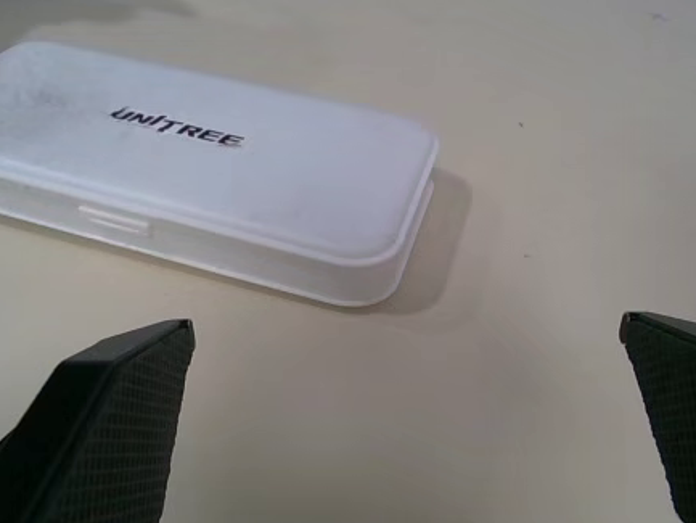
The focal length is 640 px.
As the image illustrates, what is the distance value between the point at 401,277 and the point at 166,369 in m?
0.123

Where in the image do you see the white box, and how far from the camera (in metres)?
(177,171), 0.200 metres

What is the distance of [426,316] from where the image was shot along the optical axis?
20.8cm

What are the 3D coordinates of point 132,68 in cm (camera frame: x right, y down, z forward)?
(-8.1, -7.3, 23.9)

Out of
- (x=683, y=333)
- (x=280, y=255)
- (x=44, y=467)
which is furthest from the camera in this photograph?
(x=280, y=255)

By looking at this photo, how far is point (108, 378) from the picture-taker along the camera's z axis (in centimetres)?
7.1

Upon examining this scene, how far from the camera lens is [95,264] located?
21.3 centimetres

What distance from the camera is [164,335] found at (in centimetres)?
9.1

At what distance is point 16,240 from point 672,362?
20.9cm

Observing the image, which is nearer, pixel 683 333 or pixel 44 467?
pixel 44 467

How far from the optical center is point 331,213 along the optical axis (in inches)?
7.55

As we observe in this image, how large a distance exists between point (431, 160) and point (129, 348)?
0.153 m

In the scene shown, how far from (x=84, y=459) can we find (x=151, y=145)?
0.162 meters

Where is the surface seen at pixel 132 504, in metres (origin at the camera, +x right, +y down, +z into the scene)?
(-0.026, 0.029, 0.075)

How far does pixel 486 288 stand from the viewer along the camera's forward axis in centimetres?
21.7

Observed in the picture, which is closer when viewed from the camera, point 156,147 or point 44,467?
point 44,467

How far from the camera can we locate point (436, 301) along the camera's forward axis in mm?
213

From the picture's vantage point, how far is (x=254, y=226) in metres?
0.187
